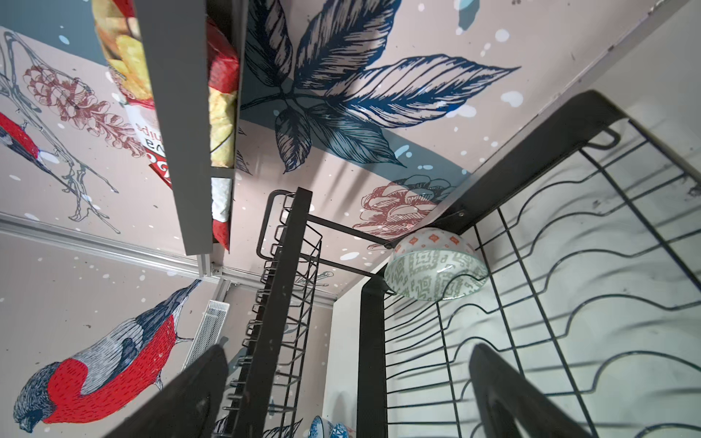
**the depth at the spot at 194,321? Report lengths in mm.**
704

**Could you estimate how far the spot at 404,223 is from the camera? Report lengths in mm.**
538

**What is the Euclidean distance between the spot at 274,108 and the spot at 137,175? Report lengths in mm.**
357

**distance the spot at 362,191 and the spot at 194,321
Report lengths in mm.**
613

**Compute the depth of the spot at 137,175 in camera coordinates. Report lengths in mm.**
507

**camera to the spot at 340,278 distance pls
Report lengths in mm.**
771

